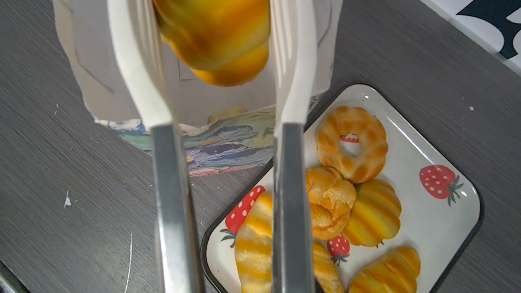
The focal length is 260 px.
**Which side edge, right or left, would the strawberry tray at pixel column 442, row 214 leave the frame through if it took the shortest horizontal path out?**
right

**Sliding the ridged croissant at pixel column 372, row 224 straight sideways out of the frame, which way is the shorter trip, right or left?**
right

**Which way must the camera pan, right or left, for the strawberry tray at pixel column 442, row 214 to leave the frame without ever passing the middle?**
left

